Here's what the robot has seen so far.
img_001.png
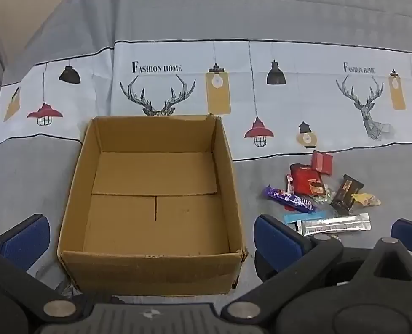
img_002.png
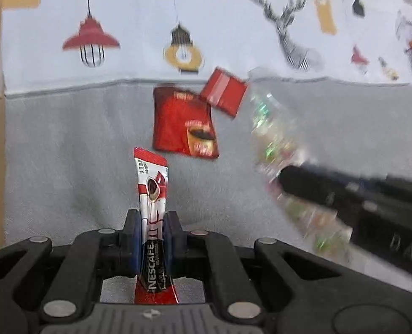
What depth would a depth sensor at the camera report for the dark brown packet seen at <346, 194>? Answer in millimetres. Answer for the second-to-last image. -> About 667 millimetres.
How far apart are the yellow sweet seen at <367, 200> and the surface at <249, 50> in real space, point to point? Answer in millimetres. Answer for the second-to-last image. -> 484 millimetres
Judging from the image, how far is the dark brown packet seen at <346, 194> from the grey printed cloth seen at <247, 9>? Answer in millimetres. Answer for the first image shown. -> Around 540 millimetres.
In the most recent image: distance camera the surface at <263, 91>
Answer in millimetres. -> Approximately 471 millimetres.
